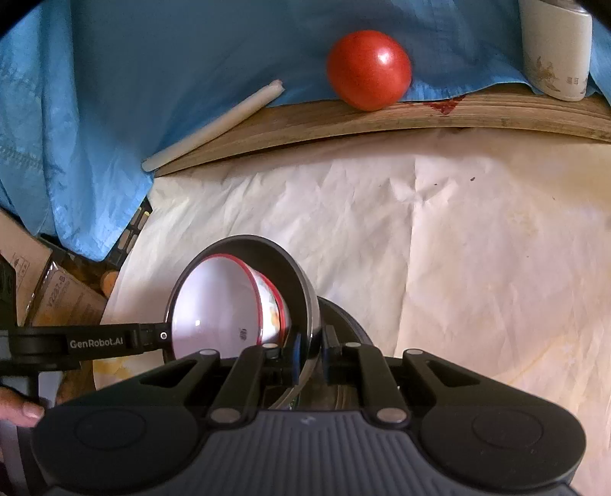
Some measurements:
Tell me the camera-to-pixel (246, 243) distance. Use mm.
163 millimetres
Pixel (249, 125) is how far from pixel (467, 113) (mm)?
226 millimetres
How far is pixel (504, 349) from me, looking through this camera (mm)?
158 millimetres
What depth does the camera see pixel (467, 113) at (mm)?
176 millimetres
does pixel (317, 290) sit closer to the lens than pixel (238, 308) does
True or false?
false
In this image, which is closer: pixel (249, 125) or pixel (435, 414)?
pixel (435, 414)
